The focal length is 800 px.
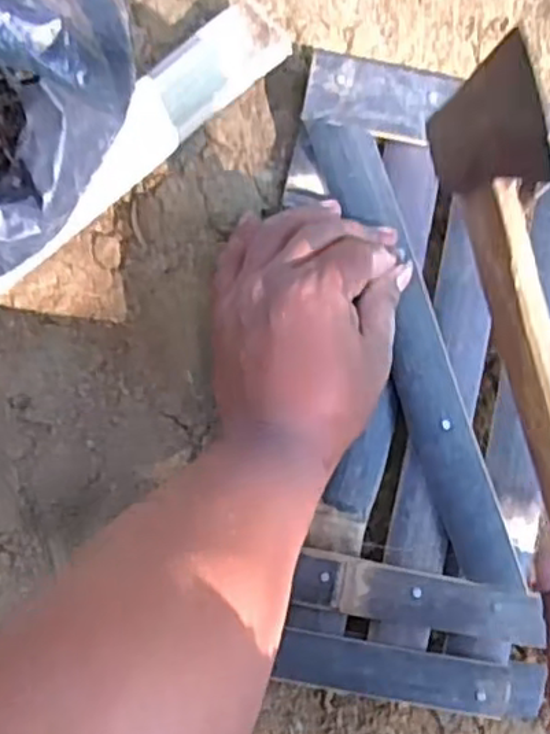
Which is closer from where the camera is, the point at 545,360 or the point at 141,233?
the point at 545,360

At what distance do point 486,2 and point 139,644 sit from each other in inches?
17.67

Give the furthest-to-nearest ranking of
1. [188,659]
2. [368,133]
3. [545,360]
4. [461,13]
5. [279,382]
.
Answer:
1. [461,13]
2. [368,133]
3. [279,382]
4. [545,360]
5. [188,659]

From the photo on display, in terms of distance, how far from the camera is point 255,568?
0.951ft

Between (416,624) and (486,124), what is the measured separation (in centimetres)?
25.3

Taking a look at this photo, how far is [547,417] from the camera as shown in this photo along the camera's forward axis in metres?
0.310

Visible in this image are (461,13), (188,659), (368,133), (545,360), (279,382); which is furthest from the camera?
(461,13)

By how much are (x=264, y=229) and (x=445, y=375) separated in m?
0.122

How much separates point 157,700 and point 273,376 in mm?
194

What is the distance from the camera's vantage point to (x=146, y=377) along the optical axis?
470 mm

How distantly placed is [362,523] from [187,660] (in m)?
0.208

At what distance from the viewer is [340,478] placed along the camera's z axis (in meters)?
0.433

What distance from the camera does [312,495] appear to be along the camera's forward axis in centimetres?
36.1

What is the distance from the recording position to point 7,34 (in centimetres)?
34.7

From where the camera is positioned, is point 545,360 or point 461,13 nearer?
point 545,360

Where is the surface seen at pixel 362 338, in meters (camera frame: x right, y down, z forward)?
(0.044, -0.012, 0.398)

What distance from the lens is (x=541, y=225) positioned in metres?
0.463

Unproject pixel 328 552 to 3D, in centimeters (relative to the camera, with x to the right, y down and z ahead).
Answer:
(2.9, 10.2, 42.4)

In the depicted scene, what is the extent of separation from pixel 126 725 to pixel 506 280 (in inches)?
8.32

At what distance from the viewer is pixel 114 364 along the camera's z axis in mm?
472

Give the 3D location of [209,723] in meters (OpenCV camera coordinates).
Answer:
(-0.021, 0.110, 0.234)

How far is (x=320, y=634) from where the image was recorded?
41.6cm

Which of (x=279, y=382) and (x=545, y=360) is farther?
(x=279, y=382)
